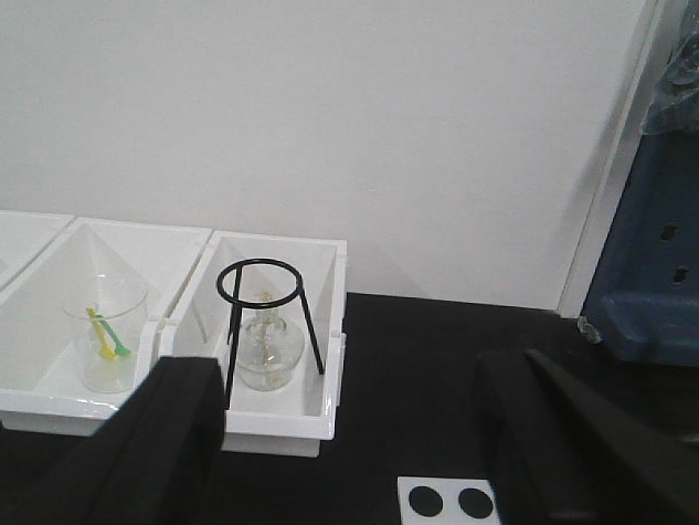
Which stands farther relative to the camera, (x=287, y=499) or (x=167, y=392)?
(x=287, y=499)

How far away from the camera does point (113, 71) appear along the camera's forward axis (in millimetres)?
602

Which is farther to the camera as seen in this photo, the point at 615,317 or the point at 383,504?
the point at 615,317

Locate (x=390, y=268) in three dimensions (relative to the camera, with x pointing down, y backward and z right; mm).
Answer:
(8, -718, 54)

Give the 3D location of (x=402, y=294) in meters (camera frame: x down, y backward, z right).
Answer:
(0.044, -0.738, 0.072)

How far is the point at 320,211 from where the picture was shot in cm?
67.9

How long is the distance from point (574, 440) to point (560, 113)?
1.926 feet

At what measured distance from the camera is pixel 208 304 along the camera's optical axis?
1.885 ft

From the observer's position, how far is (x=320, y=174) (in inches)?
25.71

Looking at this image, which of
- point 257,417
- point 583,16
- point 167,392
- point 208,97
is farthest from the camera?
point 208,97

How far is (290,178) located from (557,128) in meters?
0.311

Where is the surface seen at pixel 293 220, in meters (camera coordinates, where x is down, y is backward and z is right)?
(-0.053, -0.687, -0.071)

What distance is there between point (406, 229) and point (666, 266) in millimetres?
314

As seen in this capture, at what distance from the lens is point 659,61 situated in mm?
557

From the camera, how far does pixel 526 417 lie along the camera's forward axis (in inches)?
3.69

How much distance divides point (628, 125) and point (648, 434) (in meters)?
0.604

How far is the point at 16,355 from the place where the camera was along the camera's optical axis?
20.13 inches

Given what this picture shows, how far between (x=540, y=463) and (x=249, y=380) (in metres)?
0.492

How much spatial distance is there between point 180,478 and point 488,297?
0.684m

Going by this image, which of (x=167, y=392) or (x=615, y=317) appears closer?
(x=167, y=392)

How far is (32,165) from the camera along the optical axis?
66.5 cm

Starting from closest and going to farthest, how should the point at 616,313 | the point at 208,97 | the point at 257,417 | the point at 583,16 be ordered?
the point at 257,417, the point at 583,16, the point at 208,97, the point at 616,313

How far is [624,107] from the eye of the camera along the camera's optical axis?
0.596m
